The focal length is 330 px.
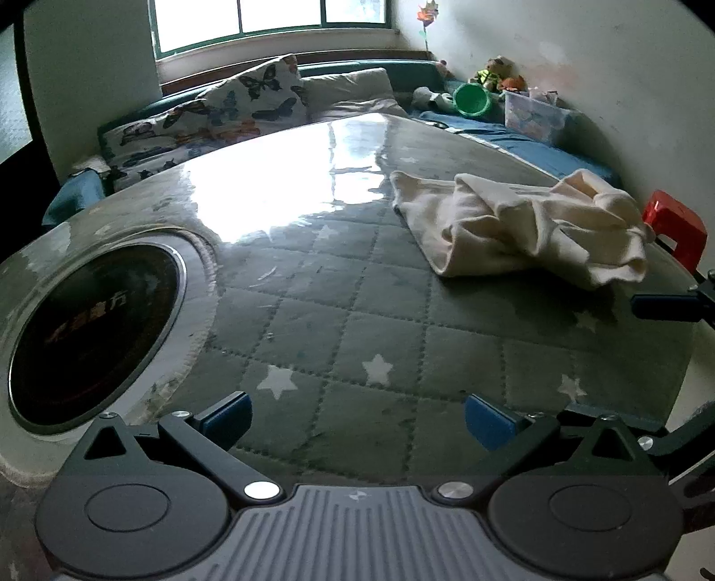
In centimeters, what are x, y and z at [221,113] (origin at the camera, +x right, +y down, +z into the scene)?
(-72.3, -105.0, 139.7)

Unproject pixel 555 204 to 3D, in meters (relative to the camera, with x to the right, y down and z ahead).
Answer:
(0.183, -0.103, 0.261)

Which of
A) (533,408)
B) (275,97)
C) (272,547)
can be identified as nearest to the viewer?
(272,547)

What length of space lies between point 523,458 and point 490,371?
0.398 ft

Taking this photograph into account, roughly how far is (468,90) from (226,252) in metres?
2.15

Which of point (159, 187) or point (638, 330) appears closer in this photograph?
point (638, 330)

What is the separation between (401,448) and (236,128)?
5.913 ft

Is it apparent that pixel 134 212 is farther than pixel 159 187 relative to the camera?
No

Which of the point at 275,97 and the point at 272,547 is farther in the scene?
the point at 275,97

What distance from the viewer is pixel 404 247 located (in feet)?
0.89

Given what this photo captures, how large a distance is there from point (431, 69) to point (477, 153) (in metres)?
2.16

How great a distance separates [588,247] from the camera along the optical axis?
23.6 centimetres

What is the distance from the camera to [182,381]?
18.3cm

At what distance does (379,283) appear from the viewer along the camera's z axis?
23.9 centimetres

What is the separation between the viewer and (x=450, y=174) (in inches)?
15.12

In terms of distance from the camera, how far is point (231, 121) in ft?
4.72

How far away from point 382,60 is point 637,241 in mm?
2380

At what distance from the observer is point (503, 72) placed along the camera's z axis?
1.63m

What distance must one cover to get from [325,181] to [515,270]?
9.48 inches

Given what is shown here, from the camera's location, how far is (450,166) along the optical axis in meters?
0.40

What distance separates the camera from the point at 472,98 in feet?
5.64

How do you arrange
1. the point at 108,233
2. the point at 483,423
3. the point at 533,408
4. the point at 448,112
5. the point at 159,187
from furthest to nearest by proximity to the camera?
1. the point at 448,112
2. the point at 159,187
3. the point at 108,233
4. the point at 533,408
5. the point at 483,423

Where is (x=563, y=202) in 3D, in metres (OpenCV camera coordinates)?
(0.190, -0.105, 0.257)
